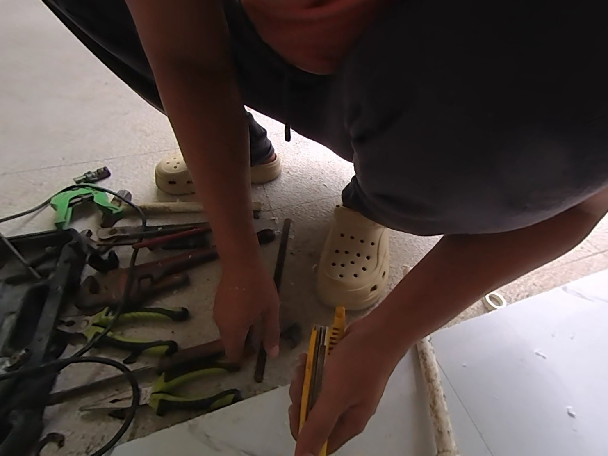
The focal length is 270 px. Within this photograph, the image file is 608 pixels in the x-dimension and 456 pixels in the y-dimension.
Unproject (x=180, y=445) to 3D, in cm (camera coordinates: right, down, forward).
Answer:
(-13.9, 24.3, 29.9)

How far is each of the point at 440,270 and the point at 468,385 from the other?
0.627 ft

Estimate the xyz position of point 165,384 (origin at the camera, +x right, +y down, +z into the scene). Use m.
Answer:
(-0.179, 0.202, 0.346)

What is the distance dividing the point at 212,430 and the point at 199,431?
15 mm

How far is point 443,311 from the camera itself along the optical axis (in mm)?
260

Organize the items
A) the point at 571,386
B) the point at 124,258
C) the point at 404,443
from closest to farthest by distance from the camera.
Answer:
the point at 404,443 < the point at 571,386 < the point at 124,258

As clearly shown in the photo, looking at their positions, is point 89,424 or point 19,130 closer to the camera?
point 89,424

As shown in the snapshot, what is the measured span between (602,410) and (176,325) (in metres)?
0.58

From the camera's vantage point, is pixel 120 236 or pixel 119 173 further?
pixel 119 173

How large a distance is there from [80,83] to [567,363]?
1463mm

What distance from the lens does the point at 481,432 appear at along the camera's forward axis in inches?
12.50

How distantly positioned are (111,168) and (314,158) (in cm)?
50.4

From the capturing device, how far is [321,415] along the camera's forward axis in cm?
22.2

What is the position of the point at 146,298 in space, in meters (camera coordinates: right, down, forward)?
(-0.250, 0.112, 0.424)

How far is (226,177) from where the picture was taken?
33.6 centimetres

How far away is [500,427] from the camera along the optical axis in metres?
0.32

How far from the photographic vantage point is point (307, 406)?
24.7 cm

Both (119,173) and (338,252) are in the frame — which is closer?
(338,252)

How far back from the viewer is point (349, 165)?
68.4cm

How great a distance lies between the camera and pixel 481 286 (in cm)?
26.5

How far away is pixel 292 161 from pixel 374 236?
0.34 m

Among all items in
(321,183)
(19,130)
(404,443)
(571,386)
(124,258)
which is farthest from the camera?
(19,130)

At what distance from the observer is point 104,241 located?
50.2 centimetres
